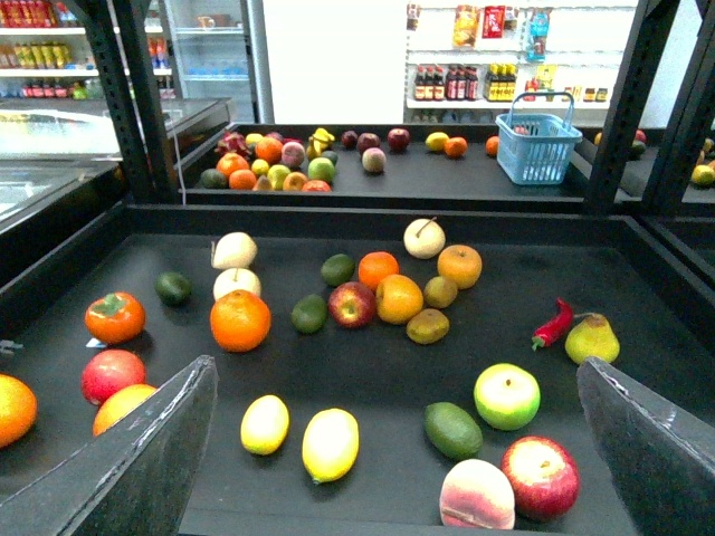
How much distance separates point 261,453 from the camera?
556 mm

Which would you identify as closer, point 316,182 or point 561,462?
point 561,462

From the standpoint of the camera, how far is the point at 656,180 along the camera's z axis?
3.179ft

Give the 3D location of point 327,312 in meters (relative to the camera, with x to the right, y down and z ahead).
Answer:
(-0.053, 0.070, 0.803)

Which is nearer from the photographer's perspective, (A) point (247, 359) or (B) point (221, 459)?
(B) point (221, 459)

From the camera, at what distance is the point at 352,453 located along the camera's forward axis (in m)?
0.527

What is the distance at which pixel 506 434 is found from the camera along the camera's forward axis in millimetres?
570

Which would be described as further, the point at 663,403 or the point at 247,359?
the point at 247,359

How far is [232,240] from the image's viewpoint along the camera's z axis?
0.910m

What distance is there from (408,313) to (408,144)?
966 millimetres

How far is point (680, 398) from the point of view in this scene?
62.1cm

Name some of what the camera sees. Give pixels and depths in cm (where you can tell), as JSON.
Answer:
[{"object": "shelf", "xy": [369, 218]}, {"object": "smaller yellow fruit", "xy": [265, 424], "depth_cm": 55.0}]

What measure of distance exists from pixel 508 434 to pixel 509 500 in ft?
0.446

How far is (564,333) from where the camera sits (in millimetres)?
738

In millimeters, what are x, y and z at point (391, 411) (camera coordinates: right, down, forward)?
(47, 191, 614)

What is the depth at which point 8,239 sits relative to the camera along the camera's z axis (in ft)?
2.557

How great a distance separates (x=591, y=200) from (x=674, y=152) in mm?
177

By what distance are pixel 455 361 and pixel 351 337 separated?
173mm
